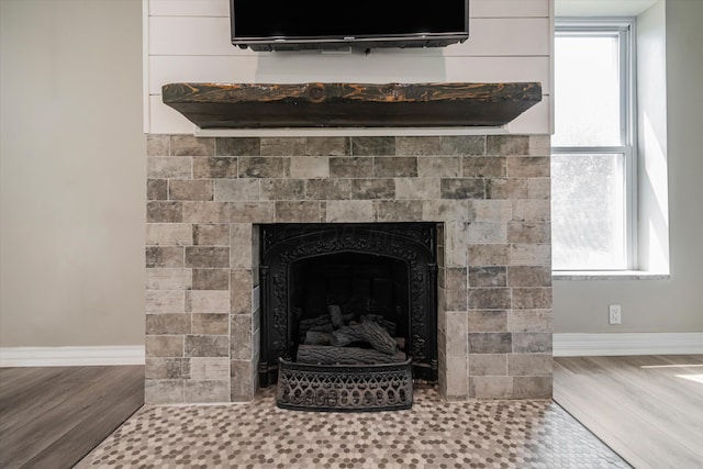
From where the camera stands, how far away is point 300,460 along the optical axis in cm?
145

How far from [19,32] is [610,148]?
162 inches

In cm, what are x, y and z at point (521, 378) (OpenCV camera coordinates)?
(86, 73, 194)

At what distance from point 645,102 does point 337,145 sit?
237cm

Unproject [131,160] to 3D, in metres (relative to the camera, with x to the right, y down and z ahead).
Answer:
(-1.44, -0.48, 2.48)

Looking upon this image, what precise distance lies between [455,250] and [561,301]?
4.05 ft

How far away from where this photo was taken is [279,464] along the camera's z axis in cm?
142

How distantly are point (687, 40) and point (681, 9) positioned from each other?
0.70 ft

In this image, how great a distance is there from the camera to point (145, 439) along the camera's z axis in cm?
160

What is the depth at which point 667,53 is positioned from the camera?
2.62 meters

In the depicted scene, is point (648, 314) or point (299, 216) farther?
point (648, 314)

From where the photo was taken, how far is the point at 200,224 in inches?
75.4

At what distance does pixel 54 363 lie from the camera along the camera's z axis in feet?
8.13

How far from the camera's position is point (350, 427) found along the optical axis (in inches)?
66.2

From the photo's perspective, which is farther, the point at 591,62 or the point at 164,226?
the point at 591,62

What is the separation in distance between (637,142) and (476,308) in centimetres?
198

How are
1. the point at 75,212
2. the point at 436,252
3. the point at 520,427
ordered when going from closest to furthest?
the point at 520,427 < the point at 436,252 < the point at 75,212

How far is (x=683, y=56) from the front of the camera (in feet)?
8.60

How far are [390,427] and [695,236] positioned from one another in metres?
2.55

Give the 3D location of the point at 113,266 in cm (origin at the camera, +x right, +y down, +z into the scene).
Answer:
(-156, 21, 250)

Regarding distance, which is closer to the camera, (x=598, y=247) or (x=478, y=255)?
(x=478, y=255)

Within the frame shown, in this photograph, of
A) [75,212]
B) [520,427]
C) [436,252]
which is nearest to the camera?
[520,427]

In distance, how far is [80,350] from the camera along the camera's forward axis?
2.49 metres
